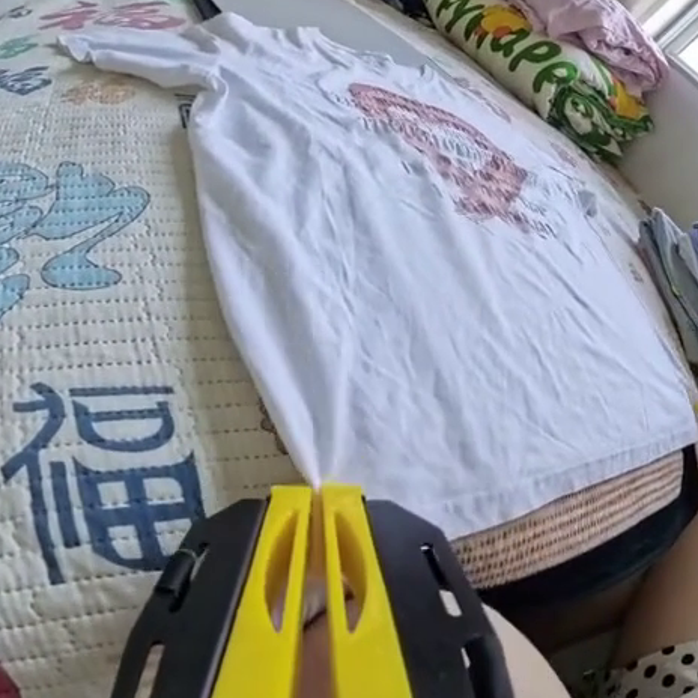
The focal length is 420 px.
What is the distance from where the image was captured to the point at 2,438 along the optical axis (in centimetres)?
16.4

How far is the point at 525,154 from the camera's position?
77.5cm

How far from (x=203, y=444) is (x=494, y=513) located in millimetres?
197

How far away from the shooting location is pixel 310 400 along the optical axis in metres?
0.24

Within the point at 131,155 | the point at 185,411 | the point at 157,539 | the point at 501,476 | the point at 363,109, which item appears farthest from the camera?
the point at 363,109

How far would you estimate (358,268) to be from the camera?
0.34 meters

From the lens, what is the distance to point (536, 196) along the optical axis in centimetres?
64.8

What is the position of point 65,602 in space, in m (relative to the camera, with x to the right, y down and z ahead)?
(-0.130, 0.106, 0.138)

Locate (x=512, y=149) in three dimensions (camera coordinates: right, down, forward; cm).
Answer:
(29.9, -38.6, 74.4)

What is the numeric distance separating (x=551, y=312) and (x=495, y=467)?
23.8 centimetres

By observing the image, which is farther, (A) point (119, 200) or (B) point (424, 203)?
(B) point (424, 203)

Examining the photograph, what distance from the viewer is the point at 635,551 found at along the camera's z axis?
34.9 cm

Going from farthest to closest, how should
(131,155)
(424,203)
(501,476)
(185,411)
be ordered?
(424,203) > (131,155) > (501,476) > (185,411)

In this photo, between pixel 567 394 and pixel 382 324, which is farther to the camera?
pixel 567 394

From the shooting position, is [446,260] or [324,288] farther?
[446,260]

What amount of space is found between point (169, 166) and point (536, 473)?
40.2 centimetres

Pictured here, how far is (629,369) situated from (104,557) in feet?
1.93

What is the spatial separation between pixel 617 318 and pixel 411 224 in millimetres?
360

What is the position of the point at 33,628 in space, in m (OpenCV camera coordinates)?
(-0.144, 0.114, 0.125)

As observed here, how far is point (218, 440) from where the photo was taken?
21.7cm

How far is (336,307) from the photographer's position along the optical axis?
0.990 feet

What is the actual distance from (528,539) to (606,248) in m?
0.70

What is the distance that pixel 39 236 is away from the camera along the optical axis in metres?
0.26
